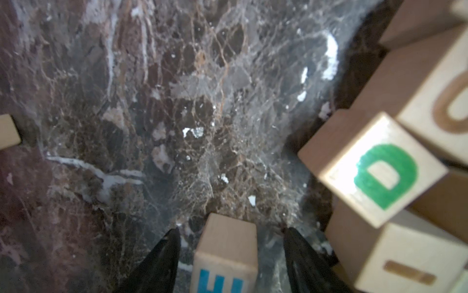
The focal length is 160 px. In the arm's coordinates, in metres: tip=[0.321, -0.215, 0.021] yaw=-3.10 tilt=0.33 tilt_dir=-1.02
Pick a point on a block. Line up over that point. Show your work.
Block: at (225, 251)
Where the gripper would land: (230, 235)
Offset right in the image ≈ 0.001 m
Offset up in the image ≈ 0.005 m, after correcting for the viewing angle (in raw pixels, the point is below the landing spot)
Image right, in the arm's axes = (cos(yaw), sin(yaw)) = (cos(-3.10), sin(-3.10)) = (-0.999, -0.042)
Image up, in the arm's axes = (-sin(yaw), cos(yaw)) = (0.042, -0.999)
Move = offset right × image right + offset up × image up = 0.001 × (-0.999, -0.042) + 0.005 × (0.042, -0.999) = (-0.001, -0.005) m
Target = tip + move = (0.321, -0.215) + (-0.001, -0.005) = (0.320, -0.220) m
Length of the move = √((-0.001)² + (-0.005)²) = 0.005 m
Lined up before the move (within 0.02 m)? 0.005 < 0.02, so yes
